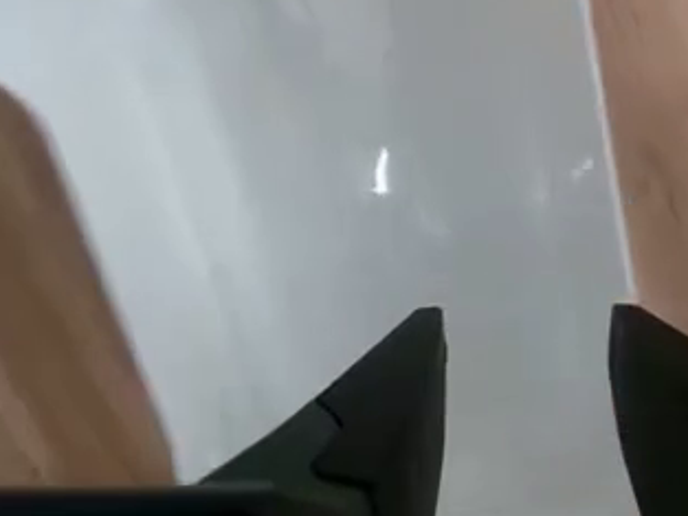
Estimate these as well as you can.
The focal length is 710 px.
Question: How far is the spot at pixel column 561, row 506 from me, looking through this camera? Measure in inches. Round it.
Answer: 12 inches

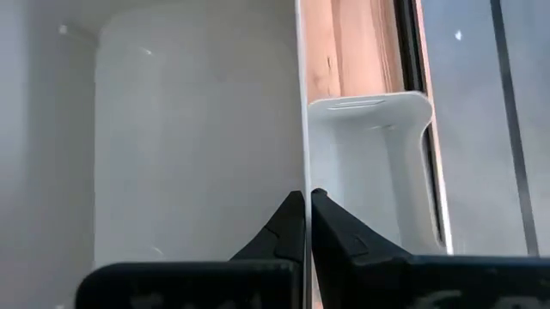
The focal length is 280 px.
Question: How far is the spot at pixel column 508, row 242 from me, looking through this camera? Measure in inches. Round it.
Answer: 59 inches

